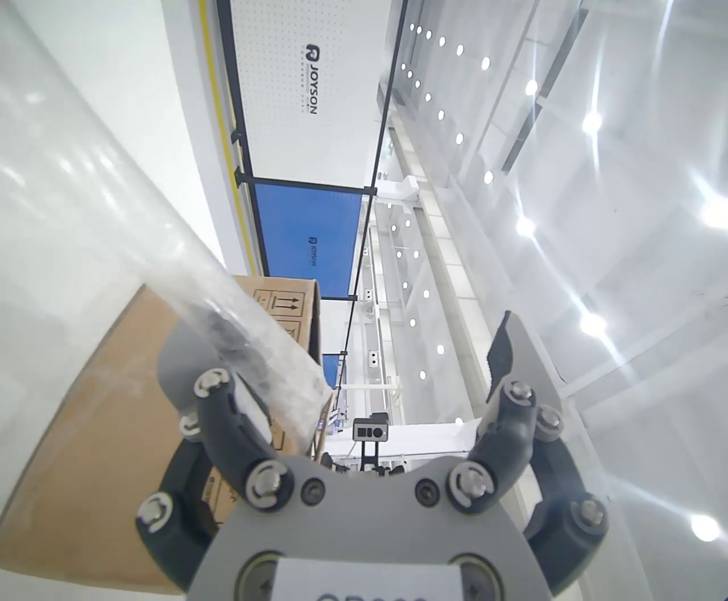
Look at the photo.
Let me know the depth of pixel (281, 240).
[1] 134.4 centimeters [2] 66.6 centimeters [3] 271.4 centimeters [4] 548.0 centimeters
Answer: [3]
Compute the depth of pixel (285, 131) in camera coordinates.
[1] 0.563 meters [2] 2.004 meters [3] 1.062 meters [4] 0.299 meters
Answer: [2]
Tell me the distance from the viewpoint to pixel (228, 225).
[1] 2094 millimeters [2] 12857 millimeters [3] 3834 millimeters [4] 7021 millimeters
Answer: [1]
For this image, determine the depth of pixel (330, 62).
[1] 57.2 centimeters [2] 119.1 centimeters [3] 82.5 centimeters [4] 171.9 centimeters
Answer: [4]
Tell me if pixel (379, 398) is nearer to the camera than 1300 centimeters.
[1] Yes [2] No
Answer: [1]
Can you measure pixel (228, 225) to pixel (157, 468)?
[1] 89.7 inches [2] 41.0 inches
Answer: [1]
